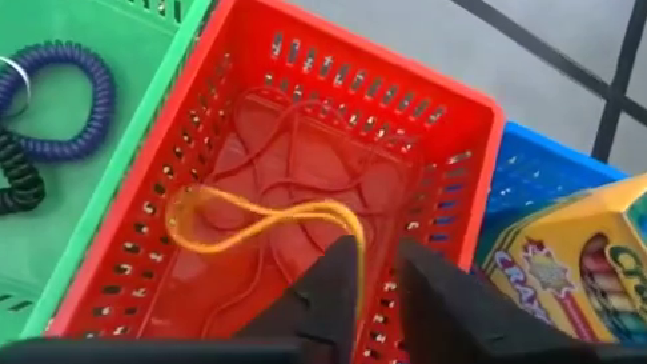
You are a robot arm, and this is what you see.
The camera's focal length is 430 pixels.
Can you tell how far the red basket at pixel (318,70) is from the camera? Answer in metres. 0.174 m
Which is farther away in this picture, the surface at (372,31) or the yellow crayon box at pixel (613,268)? The surface at (372,31)
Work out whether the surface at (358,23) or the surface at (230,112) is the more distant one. The surface at (358,23)
